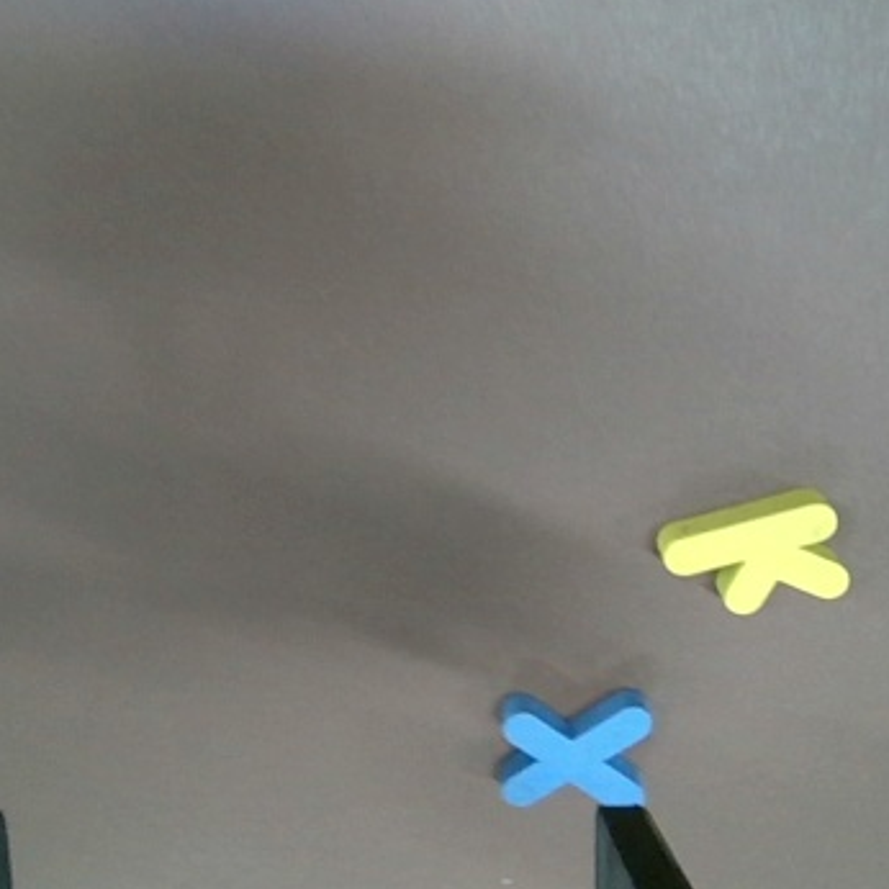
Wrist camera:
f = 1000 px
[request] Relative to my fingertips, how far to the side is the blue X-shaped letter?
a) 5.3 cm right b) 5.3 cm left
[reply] a
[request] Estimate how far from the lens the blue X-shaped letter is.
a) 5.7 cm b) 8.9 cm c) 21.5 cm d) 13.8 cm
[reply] c
